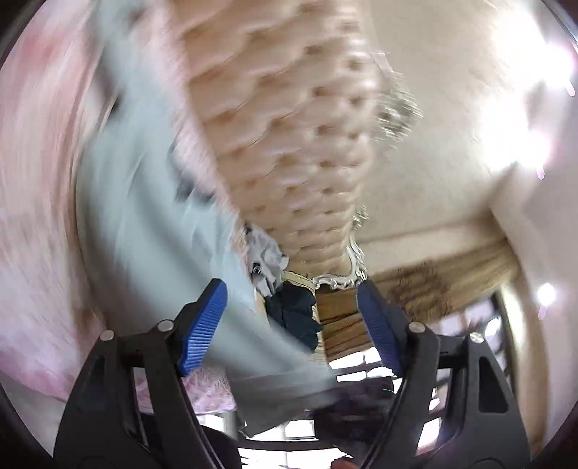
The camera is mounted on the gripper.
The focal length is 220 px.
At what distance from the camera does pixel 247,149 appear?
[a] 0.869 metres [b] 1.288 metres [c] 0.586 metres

[c]

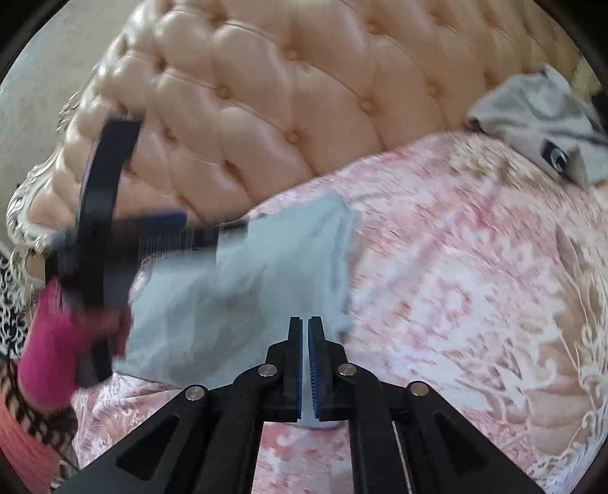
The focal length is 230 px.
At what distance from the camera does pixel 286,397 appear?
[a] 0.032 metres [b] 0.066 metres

[b]

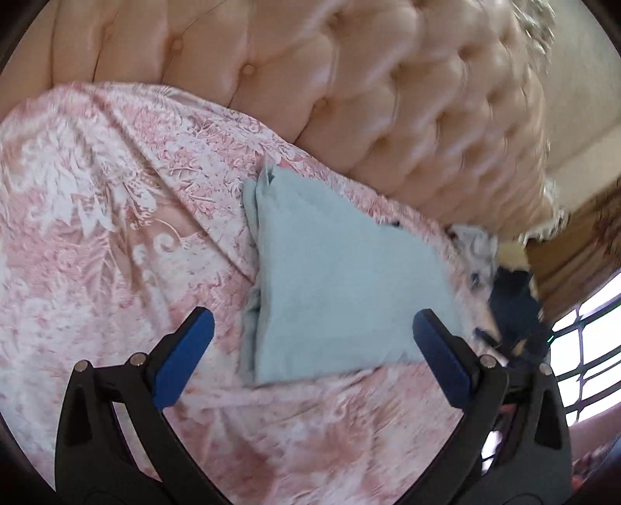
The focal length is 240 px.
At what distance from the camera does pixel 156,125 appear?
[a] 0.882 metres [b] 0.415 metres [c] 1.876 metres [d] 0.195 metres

[d]

